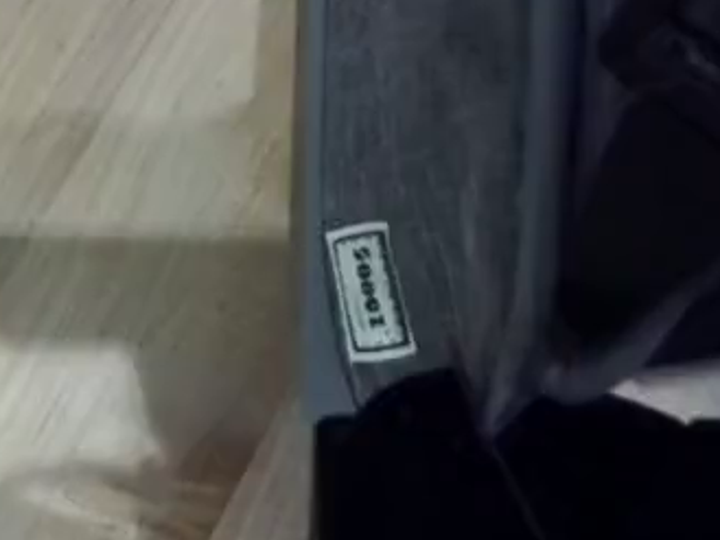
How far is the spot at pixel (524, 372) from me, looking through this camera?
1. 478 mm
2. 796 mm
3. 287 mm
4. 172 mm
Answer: 4
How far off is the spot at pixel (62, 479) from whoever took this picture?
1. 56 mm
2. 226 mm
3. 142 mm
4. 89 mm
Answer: 2
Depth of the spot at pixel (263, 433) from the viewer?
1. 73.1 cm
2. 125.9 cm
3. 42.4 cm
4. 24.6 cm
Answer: 4
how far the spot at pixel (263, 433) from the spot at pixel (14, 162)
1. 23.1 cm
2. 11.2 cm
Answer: 2
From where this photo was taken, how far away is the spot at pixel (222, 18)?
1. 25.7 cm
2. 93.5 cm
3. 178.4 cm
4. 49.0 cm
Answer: 1
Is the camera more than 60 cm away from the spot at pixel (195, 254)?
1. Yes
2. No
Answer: 2
